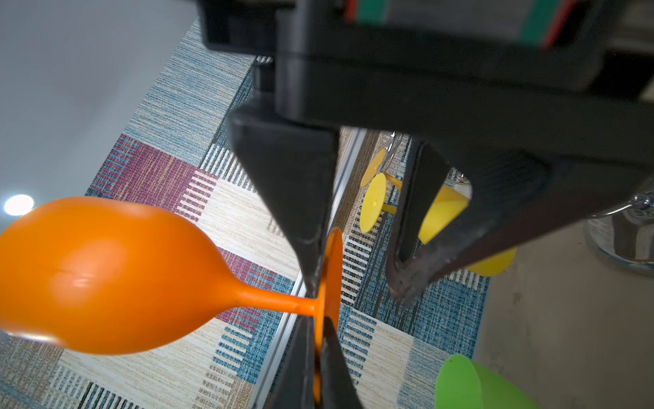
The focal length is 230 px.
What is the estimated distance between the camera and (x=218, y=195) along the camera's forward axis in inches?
21.45

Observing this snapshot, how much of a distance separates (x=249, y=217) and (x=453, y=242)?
1.722 ft

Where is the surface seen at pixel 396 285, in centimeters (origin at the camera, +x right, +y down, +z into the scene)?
(2.9, 3.2, 10.0)

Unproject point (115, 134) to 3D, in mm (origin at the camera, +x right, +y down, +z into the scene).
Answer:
(-552, -172, 575)

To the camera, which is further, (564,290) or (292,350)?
(564,290)

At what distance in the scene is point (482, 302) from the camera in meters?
0.55

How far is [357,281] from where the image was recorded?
1.797 feet

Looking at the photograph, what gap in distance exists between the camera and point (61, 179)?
1.779 feet

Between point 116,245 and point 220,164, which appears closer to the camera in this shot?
point 116,245

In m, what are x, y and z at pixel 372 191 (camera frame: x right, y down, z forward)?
(0.061, -0.017, 0.318)

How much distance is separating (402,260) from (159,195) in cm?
60.7

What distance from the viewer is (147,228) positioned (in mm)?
108

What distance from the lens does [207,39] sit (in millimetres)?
43

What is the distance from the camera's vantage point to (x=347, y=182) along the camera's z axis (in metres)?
0.53

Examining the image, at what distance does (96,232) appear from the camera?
100mm

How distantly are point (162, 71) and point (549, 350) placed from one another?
96.4 centimetres

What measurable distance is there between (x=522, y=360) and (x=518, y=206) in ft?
1.64

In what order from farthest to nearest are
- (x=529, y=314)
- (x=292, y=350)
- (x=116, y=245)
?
(x=529, y=314)
(x=116, y=245)
(x=292, y=350)

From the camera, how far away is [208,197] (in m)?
0.54

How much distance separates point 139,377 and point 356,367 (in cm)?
45.1

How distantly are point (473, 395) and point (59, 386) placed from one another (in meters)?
0.75

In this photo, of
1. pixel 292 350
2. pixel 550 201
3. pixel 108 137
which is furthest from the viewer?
pixel 108 137

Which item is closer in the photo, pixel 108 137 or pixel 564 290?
pixel 564 290
